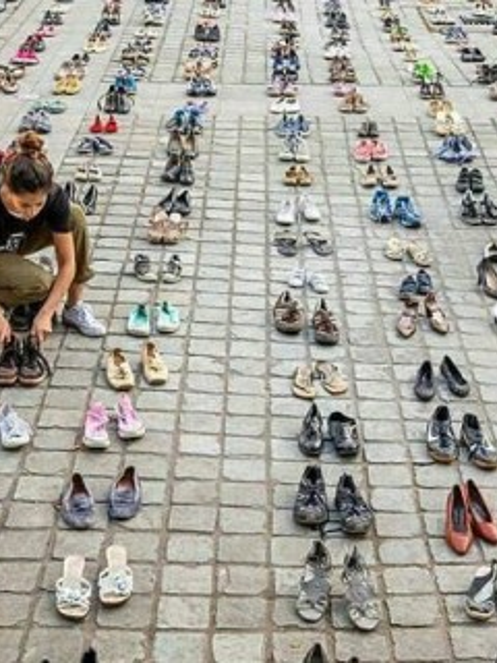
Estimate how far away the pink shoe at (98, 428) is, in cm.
652.0
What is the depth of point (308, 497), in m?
5.969
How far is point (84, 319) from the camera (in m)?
7.676
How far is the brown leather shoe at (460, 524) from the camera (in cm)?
587.9
